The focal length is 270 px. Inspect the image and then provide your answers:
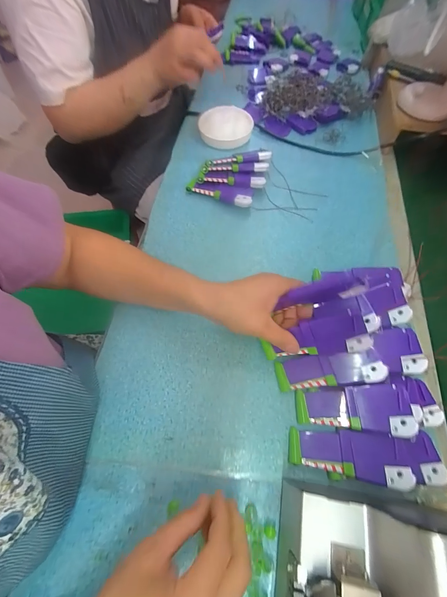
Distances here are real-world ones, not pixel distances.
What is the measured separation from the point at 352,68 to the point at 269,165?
0.529 metres

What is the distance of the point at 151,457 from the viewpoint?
0.983ft

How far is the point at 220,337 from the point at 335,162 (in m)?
0.448

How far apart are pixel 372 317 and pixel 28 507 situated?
1.202 feet

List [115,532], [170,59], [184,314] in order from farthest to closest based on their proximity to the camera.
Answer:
1. [170,59]
2. [184,314]
3. [115,532]

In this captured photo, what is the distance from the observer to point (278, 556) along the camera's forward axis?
260mm

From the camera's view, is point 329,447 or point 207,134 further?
point 207,134

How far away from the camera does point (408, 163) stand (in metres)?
0.582

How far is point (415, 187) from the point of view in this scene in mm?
645

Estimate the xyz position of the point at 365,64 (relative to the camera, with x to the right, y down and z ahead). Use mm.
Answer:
(406, -671, 772)

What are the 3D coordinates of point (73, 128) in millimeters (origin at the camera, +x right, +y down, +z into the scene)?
(-300, -338, 538)

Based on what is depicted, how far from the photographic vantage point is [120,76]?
1.609 ft

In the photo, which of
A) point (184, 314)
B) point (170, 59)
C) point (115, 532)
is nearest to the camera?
point (115, 532)

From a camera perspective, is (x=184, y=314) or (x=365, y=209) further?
(x=365, y=209)

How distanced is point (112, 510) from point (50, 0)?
72.1 centimetres

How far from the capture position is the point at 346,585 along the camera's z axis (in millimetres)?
180

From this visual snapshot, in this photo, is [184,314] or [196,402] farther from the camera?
[184,314]

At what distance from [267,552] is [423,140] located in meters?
0.703

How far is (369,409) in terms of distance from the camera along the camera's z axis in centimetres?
30.0

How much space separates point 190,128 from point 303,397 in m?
0.545

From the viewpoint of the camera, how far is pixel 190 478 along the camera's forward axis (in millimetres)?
291

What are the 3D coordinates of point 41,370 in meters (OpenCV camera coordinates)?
(-0.156, 0.061, 0.230)

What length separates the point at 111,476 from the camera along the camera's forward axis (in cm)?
29.1
